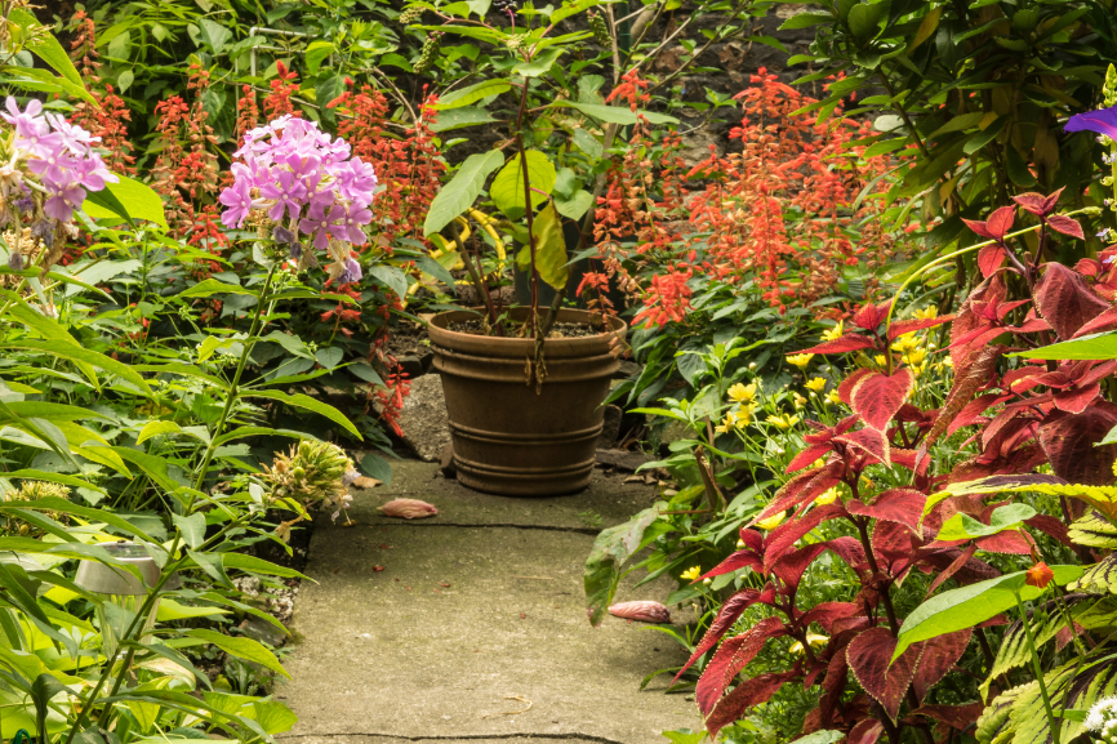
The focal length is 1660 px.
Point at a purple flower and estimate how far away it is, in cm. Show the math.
Pixel: (301, 190)
Edges: (237, 150), (365, 231)
Size in the image = √((365 − 237)² + (231 − 150)²) = 151 px
Physical size ≈ 12.9 cm
Distance = focal length × physical size ÷ size in the image = 1660 × 12.9 ÷ 151 = 141.8 cm
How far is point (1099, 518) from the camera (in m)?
1.267
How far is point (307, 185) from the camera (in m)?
1.402
